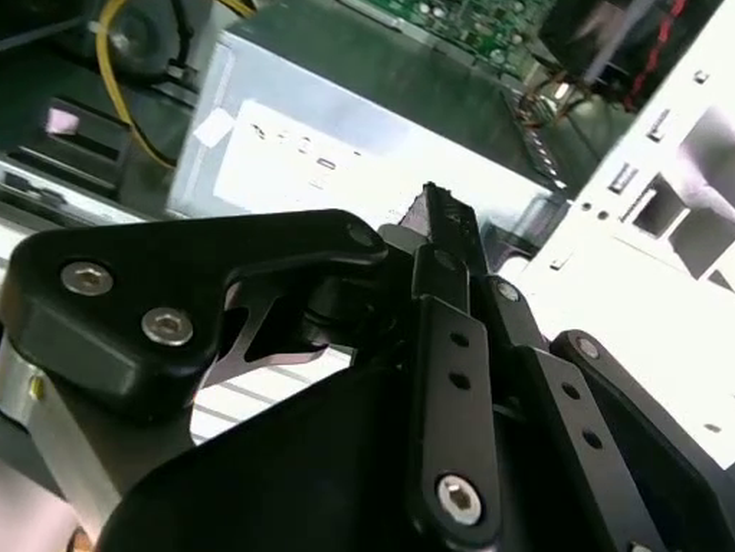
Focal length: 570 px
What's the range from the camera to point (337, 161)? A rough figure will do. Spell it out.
twenty-two centimetres
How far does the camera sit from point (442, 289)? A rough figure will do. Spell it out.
eleven centimetres
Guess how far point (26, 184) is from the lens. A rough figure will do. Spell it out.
twenty-two centimetres
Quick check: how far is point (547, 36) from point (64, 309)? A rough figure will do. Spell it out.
twenty-five centimetres
